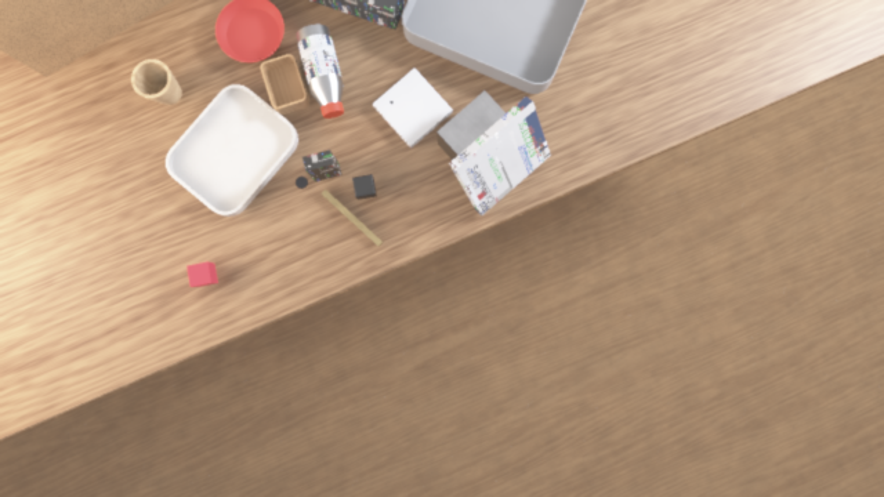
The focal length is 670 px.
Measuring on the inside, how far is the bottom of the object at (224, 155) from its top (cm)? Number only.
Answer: 1.4
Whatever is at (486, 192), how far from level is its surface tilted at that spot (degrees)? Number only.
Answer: 61
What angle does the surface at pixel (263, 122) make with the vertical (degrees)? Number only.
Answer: 90
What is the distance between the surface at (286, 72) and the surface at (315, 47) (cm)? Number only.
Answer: 7.1
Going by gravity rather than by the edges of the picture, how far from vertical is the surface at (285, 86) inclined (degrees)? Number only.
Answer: 90
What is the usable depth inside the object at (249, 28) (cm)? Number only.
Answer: 1.7
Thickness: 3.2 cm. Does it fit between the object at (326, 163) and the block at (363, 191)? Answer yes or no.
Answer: no
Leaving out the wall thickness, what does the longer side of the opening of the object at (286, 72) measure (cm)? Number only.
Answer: 6.6
